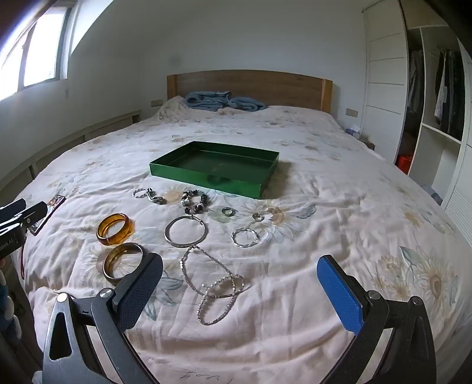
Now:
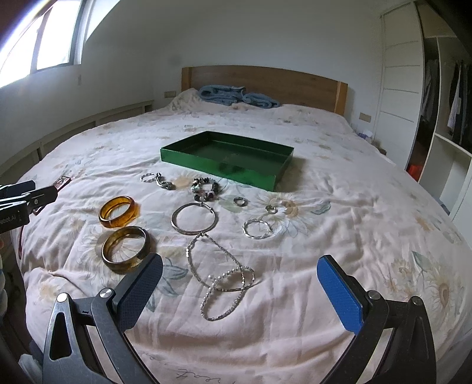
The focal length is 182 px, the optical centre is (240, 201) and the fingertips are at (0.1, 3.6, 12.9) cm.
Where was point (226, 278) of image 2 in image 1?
[218, 286]
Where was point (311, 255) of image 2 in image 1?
[297, 259]
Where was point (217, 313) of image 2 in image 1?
[212, 318]
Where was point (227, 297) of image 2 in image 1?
[220, 302]
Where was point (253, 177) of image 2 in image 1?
[240, 186]
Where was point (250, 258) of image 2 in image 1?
[239, 266]
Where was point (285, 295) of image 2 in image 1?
[273, 298]
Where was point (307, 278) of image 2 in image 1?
[294, 281]
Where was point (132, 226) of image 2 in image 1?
[129, 242]
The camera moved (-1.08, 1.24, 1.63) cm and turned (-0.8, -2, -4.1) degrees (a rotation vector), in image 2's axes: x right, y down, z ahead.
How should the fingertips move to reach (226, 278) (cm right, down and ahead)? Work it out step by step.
Match in image 1: (218, 286)
Lens distortion: small
Without the rotation = (218, 286) rotated by (0.8, 2, 4.1) degrees = (219, 281)
Disparity in x = 219 - 226 = -7 px, too small to triangulate
Estimated depth ~ 18.9 cm
Right of the camera ~ -1.6 cm
Down from the camera ~ 8.6 cm
From the fingertips = (right, down, depth) - fingertips = (-1.6, 8.6, 18.9) - (0.1, 3.6, 12.9) = (-1.7, 5.0, 6.0) cm
Between the fingers? no
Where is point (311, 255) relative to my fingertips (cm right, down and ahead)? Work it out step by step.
Match in image 1: (297, 259)
Lens distortion: too large to triangulate
Estimated depth ~ 22.0 cm
Right of the camera ~ 9.3 cm
Down from the camera ~ 7.2 cm
From the fingertips = (right, down, depth) - fingertips = (9.3, 7.2, 22.0) - (0.1, 3.6, 12.9) = (9.2, 3.6, 9.1) cm
Between the fingers? no
